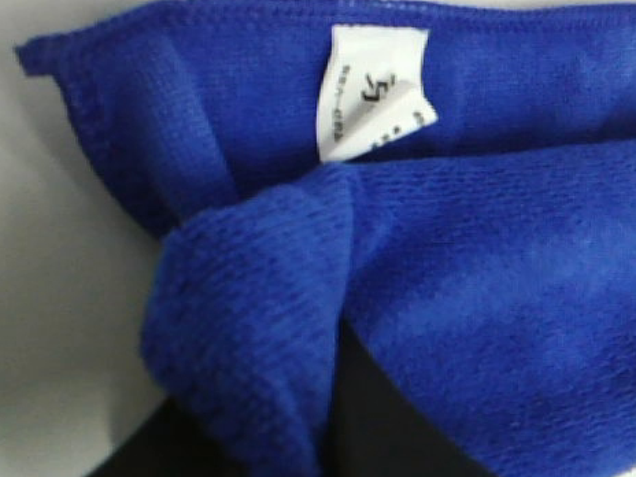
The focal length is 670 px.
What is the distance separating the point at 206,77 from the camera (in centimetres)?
11.6

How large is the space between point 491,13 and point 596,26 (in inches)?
1.31

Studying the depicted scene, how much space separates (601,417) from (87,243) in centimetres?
10.8

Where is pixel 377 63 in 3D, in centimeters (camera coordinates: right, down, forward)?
(1.2, -3.5, 13.4)

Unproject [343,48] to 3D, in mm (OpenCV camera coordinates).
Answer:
(5, -37, 130)

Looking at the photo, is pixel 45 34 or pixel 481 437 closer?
pixel 45 34

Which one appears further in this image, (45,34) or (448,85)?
(448,85)

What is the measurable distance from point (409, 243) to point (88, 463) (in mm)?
70

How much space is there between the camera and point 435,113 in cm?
14.4

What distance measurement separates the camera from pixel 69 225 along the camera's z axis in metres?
0.114

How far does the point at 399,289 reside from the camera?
126 millimetres

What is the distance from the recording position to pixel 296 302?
8.5cm

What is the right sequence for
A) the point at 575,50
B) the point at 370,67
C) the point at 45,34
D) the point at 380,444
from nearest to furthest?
the point at 380,444 → the point at 45,34 → the point at 370,67 → the point at 575,50

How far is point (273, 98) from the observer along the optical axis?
12.4cm

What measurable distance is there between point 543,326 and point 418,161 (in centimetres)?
4.4

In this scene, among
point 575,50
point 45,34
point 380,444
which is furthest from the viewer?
point 575,50

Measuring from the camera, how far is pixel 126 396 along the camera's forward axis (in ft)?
0.405

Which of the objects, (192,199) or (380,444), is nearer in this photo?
(380,444)

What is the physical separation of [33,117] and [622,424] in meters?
0.130

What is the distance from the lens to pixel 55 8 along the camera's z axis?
0.108 metres

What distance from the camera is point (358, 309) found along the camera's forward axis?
0.123 m

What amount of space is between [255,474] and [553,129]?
120 millimetres

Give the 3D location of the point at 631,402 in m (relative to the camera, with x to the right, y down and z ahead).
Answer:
(0.065, 0.034, 0.151)
